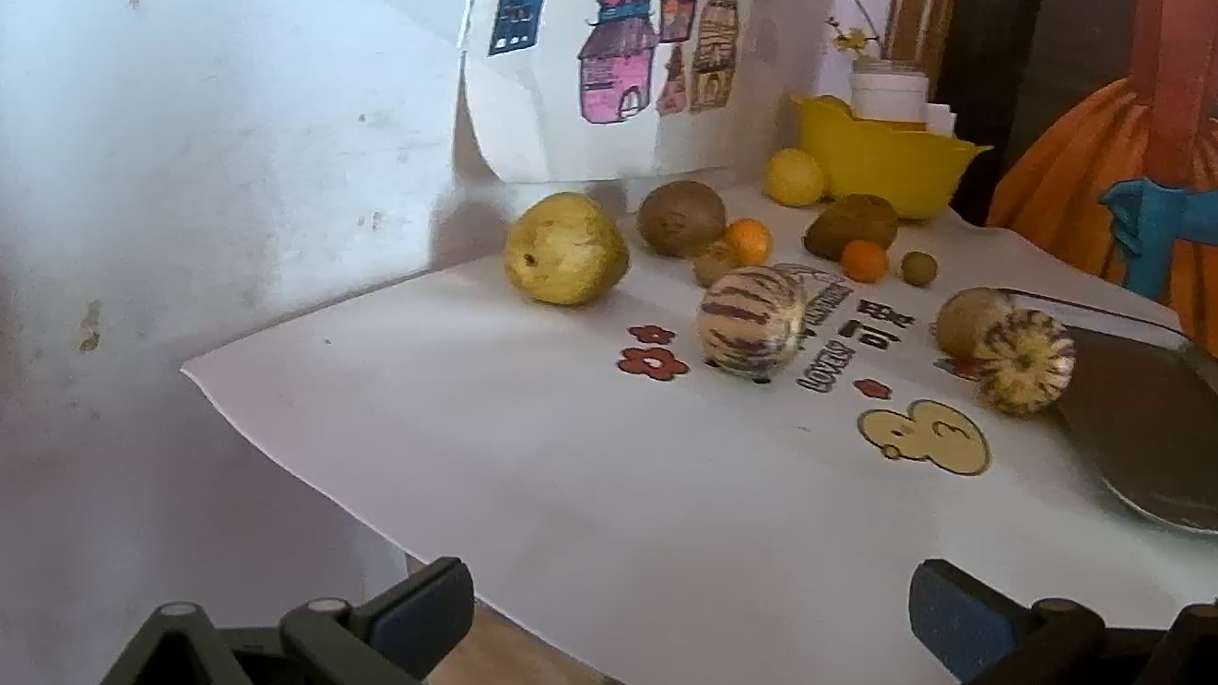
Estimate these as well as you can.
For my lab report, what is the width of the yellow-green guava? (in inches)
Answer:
About 2.3 in.
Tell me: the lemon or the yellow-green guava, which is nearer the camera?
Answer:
The yellow-green guava.
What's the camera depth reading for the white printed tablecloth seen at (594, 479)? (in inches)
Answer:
About 8.8 in.
